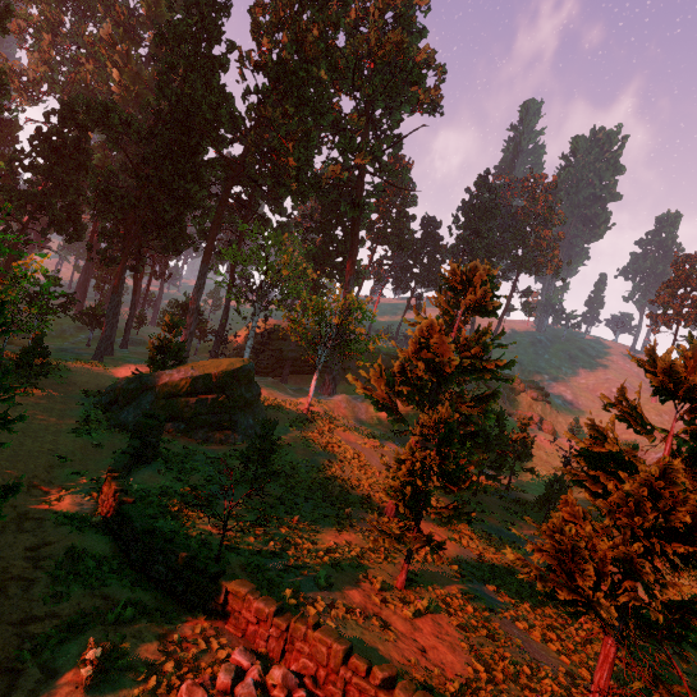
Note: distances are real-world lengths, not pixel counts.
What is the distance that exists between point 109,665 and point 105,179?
4268cm

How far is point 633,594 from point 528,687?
556 cm

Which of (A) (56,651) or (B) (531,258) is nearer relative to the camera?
(A) (56,651)

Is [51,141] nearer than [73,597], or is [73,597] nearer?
[73,597]

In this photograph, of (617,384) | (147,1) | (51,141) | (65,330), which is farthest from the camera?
(617,384)

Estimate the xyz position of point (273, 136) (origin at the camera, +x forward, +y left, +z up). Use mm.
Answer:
(40060, 7564, 21036)

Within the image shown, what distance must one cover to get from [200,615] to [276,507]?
8469 mm

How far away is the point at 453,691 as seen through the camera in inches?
377

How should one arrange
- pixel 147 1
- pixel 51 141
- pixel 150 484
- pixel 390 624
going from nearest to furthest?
1. pixel 390 624
2. pixel 150 484
3. pixel 51 141
4. pixel 147 1

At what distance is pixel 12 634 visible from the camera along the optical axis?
25.6 feet

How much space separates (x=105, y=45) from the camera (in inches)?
2393

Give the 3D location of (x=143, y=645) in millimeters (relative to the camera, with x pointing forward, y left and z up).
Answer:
(8109, 4168, -6019)

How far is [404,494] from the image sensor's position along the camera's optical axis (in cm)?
1427

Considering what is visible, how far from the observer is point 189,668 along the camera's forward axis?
7958 mm

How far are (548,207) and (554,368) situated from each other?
2985cm

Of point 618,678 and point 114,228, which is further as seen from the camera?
point 114,228

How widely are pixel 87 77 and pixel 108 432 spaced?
6290 cm

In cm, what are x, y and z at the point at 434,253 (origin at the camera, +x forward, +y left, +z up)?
(6979, -1423, 1596)

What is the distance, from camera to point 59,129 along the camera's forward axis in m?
37.4

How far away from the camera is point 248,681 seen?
24.9 feet

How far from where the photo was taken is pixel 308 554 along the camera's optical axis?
568 inches

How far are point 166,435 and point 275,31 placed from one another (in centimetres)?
3766

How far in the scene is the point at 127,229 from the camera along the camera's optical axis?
35464mm
